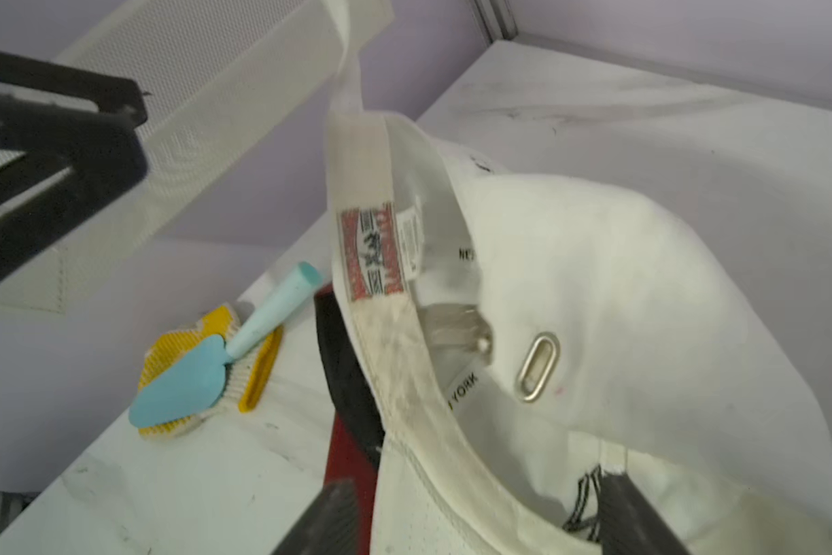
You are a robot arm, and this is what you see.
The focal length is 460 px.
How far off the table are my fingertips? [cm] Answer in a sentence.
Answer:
I'd estimate 17.2 centimetres.
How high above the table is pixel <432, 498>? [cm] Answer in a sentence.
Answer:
It's 8.2 centimetres up.
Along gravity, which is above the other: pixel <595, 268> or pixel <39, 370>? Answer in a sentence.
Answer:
Pixel <595, 268> is higher.
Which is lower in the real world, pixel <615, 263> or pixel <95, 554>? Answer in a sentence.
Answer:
Pixel <95, 554> is lower.
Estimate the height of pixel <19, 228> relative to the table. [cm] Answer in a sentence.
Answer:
Its height is 24.0 centimetres.
